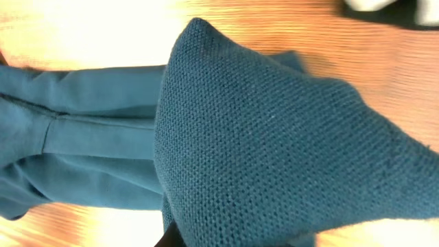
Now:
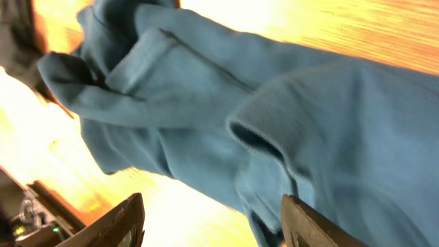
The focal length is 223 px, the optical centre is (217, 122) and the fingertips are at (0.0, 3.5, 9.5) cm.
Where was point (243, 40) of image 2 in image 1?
[44, 78]
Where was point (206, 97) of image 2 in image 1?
[25, 131]
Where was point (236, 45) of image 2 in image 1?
[41, 84]
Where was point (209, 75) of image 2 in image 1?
[24, 113]
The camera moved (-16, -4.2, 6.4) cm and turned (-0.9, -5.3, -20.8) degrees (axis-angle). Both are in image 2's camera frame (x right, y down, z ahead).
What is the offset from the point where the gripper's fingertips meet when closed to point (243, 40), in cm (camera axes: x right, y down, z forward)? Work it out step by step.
Match in image 1: (44, 78)
Lens distortion: small
Corrected for the turn = (44, 78) rotated by (0.9, 5.3, 20.8) degrees = (99, 25)
Parallax in x = 99 - 243 = -144 px
Pixels from centre = 99 - 217 = -118 px
Depth = (focal length × move right - pixels from centre × move ahead) / parallax = (223 × (-16) - (-118) × 6.4) / (-144) = (-3568 - (-755.2)) / (-144) = -2812.8 / (-144) = 19.5 cm
Right of the camera = (x - centre x) × depth / focal length = (243 - 217) × 19.5 / 223 = 2.3 cm
Down from the camera = (y - centre y) × depth / focal length = (40 - 122) × 19.5 / 223 = -7.2 cm
From the fingertips = (right, down, depth) - fingertips = (2.3, -7.2, 19.5) - (0.0, 3.5, 9.5) = (2.3, -10.7, 10.0) cm
Would closing now pinch that exact spot? no
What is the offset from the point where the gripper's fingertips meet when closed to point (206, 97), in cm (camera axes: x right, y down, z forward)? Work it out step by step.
Match in image 1: (25, 131)
Lens distortion: small
Corrected for the turn = (25, 131) rotated by (0.9, 5.3, 20.8) degrees = (67, 66)
Parallax in x = 67 - 206 = -139 px
Pixels from centre = 67 - 217 = -150 px
Depth = (focal length × move right - pixels from centre × move ahead) / parallax = (223 × (-16) - (-150) × 6.4) / (-139) = (-3568 - (-960)) / (-139) = -2608 / (-139) = 18.8 cm
Right of the camera = (x - centre x) × depth / focal length = (206 - 217) × 18.8 / 223 = -0.9 cm
Down from the camera = (y - centre y) × depth / focal length = (97 - 122) × 18.8 / 223 = -2.1 cm
From the fingertips = (right, down, depth) - fingertips = (-0.9, -2.1, 18.8) - (0.0, 3.5, 9.5) = (-0.9, -5.6, 9.3) cm
Would closing now pinch that exact spot? no
